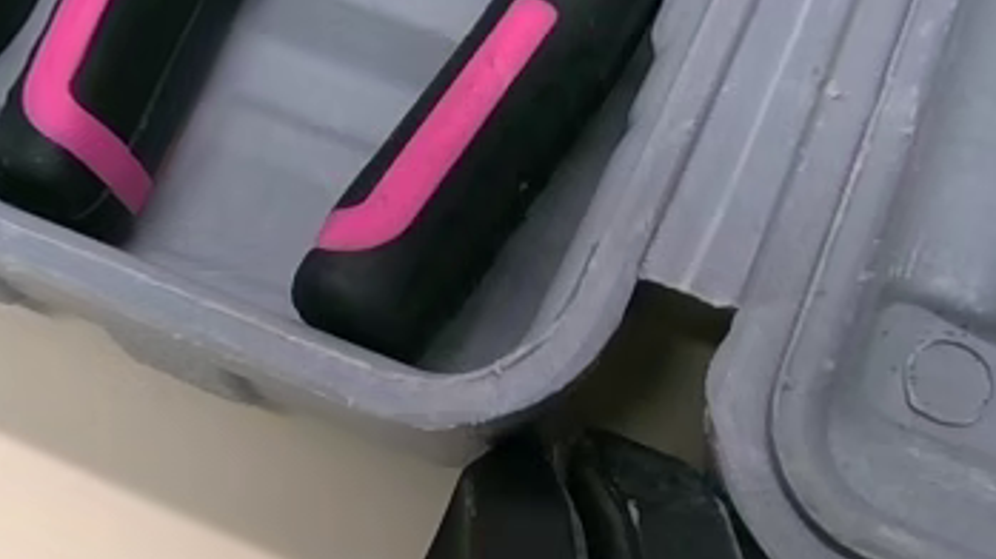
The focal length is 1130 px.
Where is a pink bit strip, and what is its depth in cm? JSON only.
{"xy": [415, 175], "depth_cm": 8.7}
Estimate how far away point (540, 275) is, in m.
0.093
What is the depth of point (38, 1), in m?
0.116
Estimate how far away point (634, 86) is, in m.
0.098
